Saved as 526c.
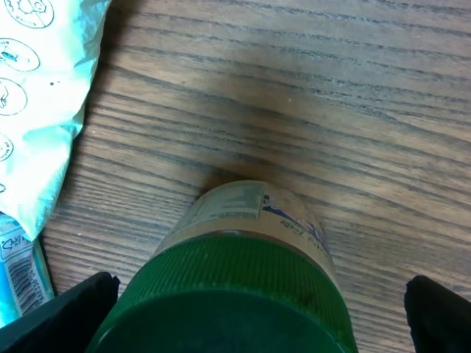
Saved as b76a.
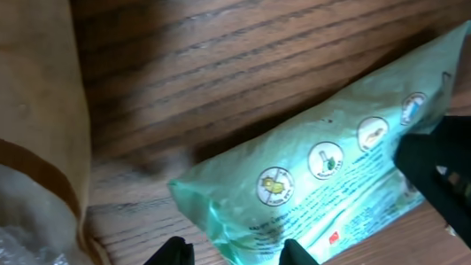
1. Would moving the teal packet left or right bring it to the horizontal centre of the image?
Left.
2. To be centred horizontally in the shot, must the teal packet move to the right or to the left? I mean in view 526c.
Right.
